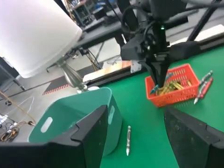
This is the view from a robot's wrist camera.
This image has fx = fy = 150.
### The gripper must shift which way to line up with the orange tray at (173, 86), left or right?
right

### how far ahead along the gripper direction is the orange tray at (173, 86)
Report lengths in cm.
38.1

